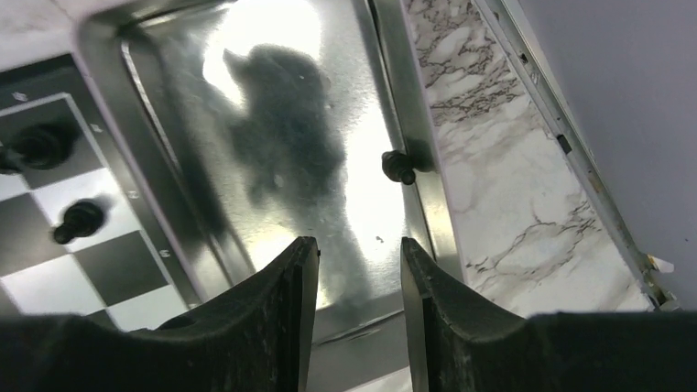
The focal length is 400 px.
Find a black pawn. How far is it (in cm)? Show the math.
Position in the image: (82, 216)
Edges: (65, 211), (89, 236)
Span in the image = sqrt((89 - 65)^2 + (236 - 211)^2) = 35 px
True span ≈ 1.5 cm
Distance = focal length * true span / span in the image = 400 * 1.5 / 35 = 17.1 cm
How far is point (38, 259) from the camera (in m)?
0.177
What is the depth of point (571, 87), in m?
0.271
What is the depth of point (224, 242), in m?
0.210
